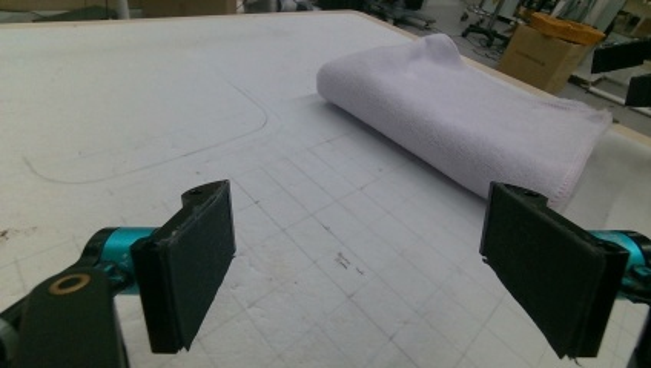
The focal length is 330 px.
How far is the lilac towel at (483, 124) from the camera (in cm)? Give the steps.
Physical size ≈ 17.7 cm
Edge pixels: (342, 58), (581, 171)
Size in the image = √((581 − 342)² + (171 − 58)²) = 264 px
Distance = focal length × physical size ÷ size in the image = 330 × 17.7 ÷ 264 = 22.1 cm
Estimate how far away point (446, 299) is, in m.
0.157
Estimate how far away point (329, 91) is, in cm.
26.2
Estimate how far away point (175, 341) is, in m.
0.065
